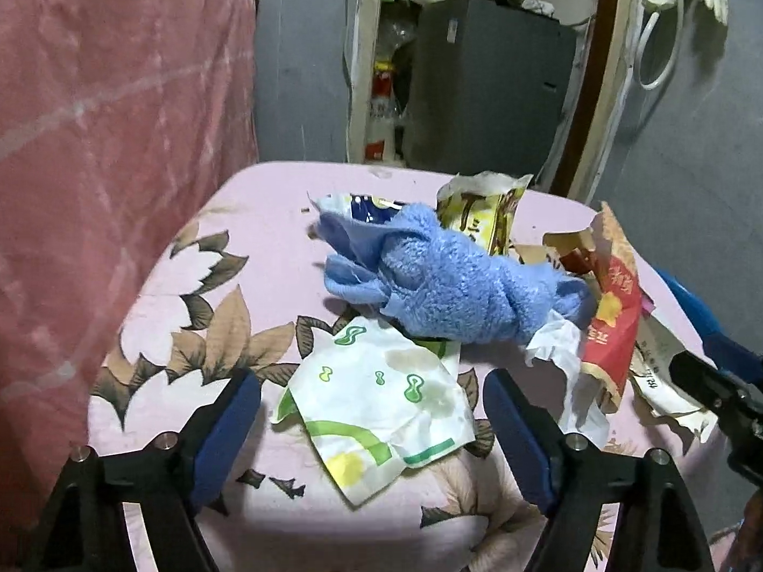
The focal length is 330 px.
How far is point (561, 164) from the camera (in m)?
0.91
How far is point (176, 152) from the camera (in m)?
0.25
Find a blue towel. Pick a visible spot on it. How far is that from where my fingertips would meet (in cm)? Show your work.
Where the fingertips would meet: at (368, 370), depth ~ 13.1 cm
Blue towel: at (425, 275), depth ~ 14.1 cm
Forward = object depth - fingertip depth = 14.1 - 13.1 = 1.0 cm
Right of the fingertips ~ 2.5 cm
Down from the fingertips ~ -3.9 cm
Straight-line distance = sqrt(forward**2 + right**2 + down**2) = sqrt(1.0**2 + 2.5**2 + (-3.9)**2) = 4.7 cm
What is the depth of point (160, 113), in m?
0.21
